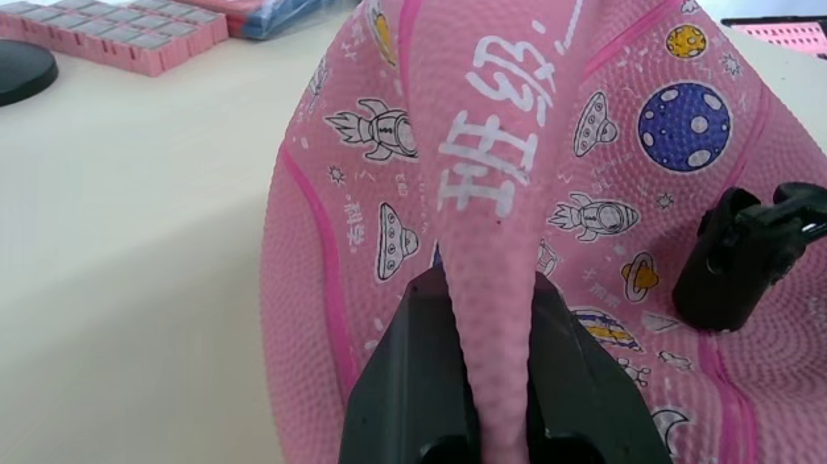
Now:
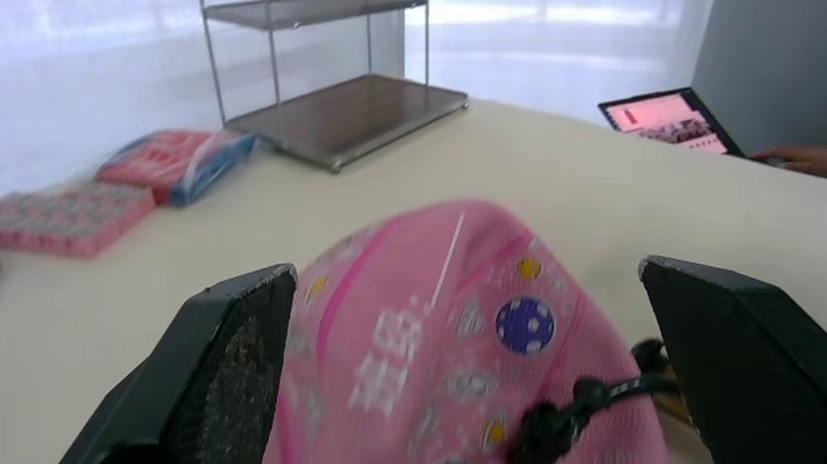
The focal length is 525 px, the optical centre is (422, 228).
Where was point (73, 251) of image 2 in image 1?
[137, 65]
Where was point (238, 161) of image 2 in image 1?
[321, 2]
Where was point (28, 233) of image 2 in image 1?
[89, 36]
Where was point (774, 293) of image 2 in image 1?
on the gripper
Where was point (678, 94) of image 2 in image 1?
[817, 22]
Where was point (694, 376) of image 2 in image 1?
on the gripper
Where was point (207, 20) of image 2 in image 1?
out of view
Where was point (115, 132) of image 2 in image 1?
out of view
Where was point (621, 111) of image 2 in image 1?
[748, 31]
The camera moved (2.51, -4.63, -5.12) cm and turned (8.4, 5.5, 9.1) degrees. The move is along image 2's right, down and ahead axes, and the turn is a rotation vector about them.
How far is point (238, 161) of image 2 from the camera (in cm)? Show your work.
In image 1: (321, 2)
Lens distortion: small
Without the rotation = (321, 2) rotated by (-8.4, -5.5, -9.1) degrees = (246, 106)
Parallax in y = 106 - 161 = -55 px
Pixels from centre = 106 - 228 = -122 px
Depth = (focal length * move down - pixels from centre * move ahead) / parallax = (525 * (-4.63) - (-122) * (-5.12)) / (-55) = (-2430.75 - 624.64) / (-55) = -3055.39 / (-55) = 55.6 cm
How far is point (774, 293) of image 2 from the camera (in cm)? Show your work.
In image 1: it moves with the camera, so can't triangulate
Depth ~ 7.5 cm
